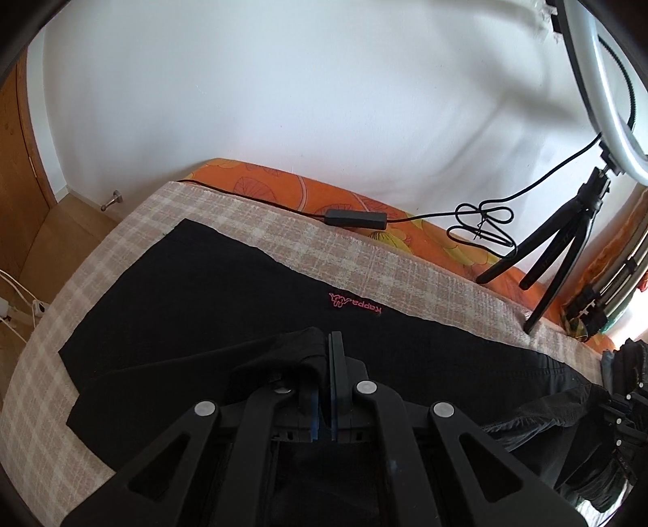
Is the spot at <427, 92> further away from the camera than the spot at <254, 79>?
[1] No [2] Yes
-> 1
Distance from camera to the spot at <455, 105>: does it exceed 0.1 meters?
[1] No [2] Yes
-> 2
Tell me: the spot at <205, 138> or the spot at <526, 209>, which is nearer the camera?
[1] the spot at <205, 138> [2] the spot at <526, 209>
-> 2
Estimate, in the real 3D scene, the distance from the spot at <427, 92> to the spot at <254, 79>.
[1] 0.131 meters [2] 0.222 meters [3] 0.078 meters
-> 2
